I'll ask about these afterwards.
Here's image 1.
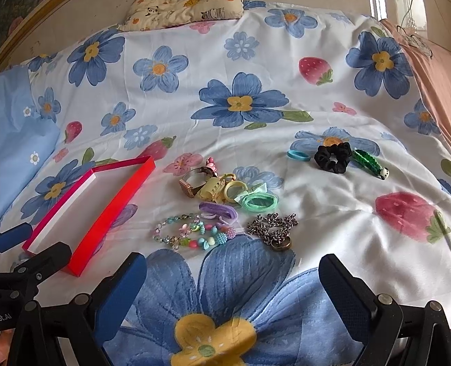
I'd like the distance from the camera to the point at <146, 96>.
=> 0.627 m
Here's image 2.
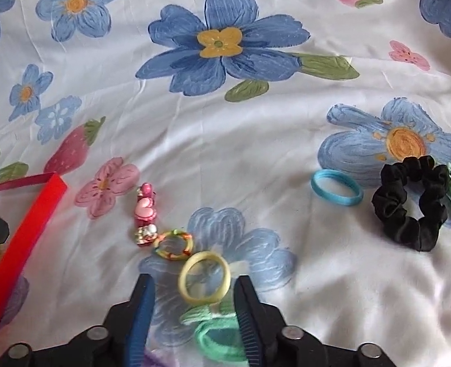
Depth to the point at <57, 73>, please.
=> 0.449 m
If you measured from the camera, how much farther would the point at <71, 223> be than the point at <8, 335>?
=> 0.087 m
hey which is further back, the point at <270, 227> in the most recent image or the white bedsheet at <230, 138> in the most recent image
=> The white bedsheet at <230, 138> in the most recent image
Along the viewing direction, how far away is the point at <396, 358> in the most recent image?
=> 0.107 m
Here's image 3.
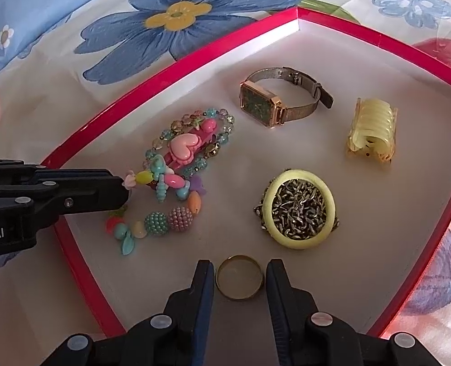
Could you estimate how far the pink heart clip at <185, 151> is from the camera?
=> 0.163 m
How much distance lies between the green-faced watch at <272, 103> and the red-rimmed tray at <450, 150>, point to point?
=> 0.128 m
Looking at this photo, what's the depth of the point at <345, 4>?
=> 0.269 m
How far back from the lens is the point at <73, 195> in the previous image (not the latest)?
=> 0.273 m
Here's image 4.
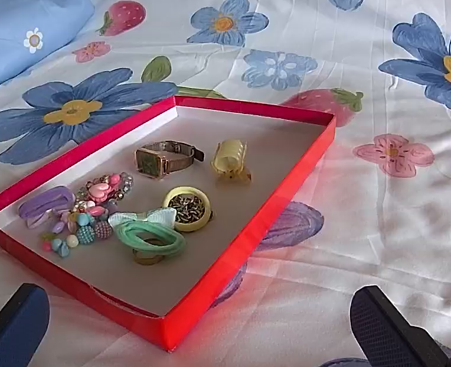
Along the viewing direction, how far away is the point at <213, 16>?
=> 0.619 m
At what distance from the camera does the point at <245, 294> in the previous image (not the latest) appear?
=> 0.120 m
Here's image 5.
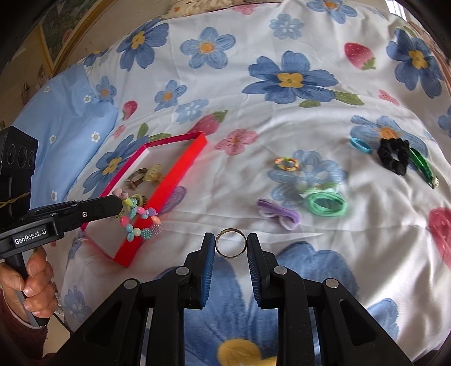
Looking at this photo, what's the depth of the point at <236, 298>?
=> 0.131 m
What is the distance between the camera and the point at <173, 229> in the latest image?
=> 0.215 m
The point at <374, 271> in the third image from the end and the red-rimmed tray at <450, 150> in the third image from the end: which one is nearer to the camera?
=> The point at <374, 271> in the third image from the end
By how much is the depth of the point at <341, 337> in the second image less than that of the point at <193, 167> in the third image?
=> 0.040 m
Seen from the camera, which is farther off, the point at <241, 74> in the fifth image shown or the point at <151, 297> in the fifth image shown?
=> The point at <241, 74> in the fifth image shown
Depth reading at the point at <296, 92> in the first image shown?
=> 0.590 m
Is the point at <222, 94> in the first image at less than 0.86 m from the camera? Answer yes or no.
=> Yes
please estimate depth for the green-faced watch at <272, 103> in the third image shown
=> 0.166 m
